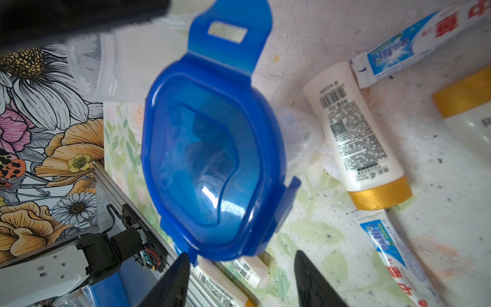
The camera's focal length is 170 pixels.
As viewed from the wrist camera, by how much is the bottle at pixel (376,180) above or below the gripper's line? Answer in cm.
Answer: 1.0 up
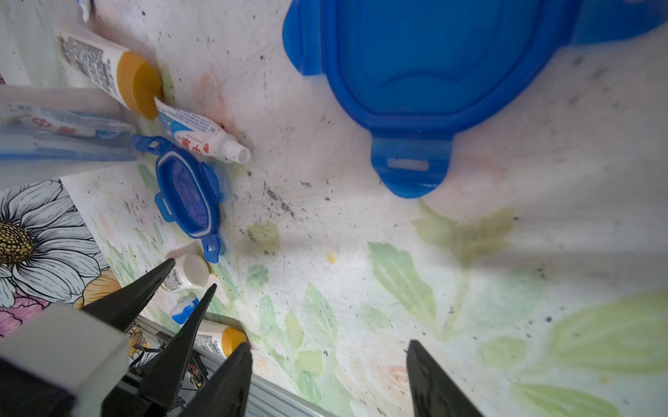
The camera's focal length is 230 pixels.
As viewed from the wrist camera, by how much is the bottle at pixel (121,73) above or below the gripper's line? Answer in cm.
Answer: 10.1 up
